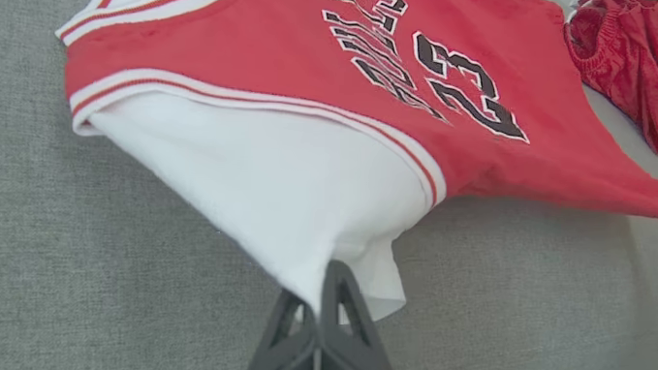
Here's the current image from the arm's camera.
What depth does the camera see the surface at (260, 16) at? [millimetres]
about 247 millimetres
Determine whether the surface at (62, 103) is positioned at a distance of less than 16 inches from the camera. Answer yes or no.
yes
